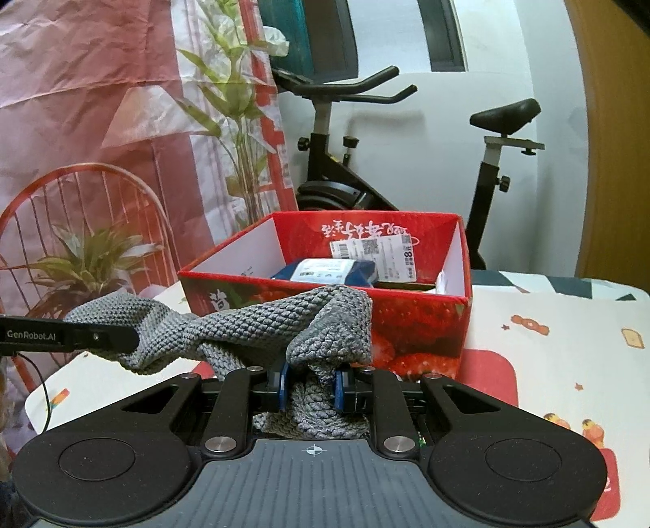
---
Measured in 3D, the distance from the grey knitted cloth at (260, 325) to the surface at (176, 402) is 3 inches.
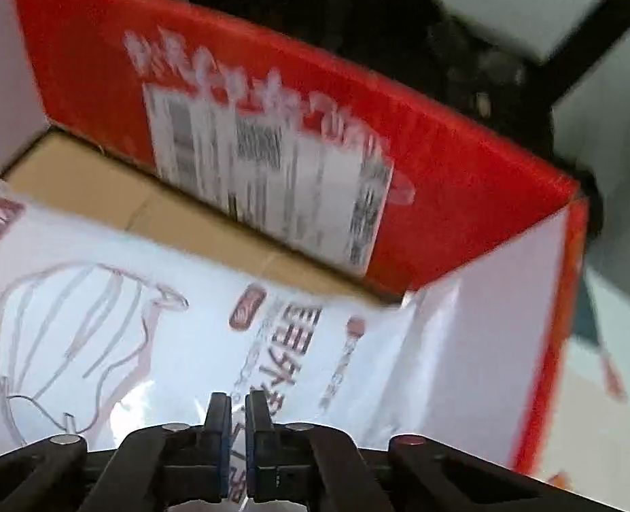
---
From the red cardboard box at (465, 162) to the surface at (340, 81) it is 2 inches.
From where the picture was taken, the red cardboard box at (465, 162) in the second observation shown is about 7 inches away.
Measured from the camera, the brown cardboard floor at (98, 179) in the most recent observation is 11 inches away.
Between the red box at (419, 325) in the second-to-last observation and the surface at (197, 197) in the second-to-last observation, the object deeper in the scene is the surface at (197, 197) in the second-to-last observation.
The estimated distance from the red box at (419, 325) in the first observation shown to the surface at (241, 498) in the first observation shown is 8 inches.
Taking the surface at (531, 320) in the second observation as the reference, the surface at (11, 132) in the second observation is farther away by 4 inches.
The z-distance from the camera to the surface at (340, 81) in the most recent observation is 7 inches.
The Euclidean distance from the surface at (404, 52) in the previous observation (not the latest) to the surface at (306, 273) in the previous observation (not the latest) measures 46 inches.
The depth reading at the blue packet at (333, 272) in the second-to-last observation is 17 inches.
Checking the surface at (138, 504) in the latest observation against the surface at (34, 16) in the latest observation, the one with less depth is the surface at (138, 504) in the latest observation.
